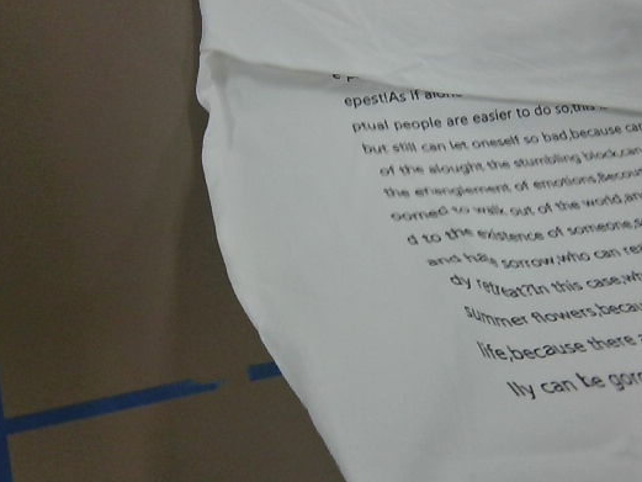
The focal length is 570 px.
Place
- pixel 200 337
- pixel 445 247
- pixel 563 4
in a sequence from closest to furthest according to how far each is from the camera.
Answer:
pixel 445 247
pixel 200 337
pixel 563 4

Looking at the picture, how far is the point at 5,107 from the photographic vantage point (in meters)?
0.38

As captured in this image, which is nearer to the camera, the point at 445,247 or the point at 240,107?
the point at 445,247

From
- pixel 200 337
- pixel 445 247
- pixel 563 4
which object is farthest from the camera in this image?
pixel 563 4

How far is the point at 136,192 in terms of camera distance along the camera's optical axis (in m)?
0.39

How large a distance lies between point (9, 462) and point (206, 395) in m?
0.12

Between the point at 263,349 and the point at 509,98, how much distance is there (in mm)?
248

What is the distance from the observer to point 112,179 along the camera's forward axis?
392 mm

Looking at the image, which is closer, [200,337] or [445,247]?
[445,247]

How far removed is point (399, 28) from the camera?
1.338 feet

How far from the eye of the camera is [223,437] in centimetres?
38.7

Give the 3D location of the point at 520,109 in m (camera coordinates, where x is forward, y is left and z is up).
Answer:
(0.404, -0.143, 0.094)

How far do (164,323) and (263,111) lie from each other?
0.522ft

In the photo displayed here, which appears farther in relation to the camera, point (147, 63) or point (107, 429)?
point (147, 63)

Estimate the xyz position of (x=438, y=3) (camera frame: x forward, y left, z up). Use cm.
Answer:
(41.5, -8.6, 17.5)

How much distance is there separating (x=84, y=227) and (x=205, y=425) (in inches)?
6.08

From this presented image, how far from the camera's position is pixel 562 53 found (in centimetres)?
41.7

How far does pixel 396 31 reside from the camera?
40.7 cm

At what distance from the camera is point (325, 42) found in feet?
1.32

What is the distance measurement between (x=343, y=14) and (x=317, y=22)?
20 mm

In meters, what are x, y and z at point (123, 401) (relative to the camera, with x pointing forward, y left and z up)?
(0.378, 0.128, -0.104)

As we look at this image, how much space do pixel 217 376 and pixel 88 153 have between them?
6.85 inches

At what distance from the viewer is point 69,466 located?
0.37 m
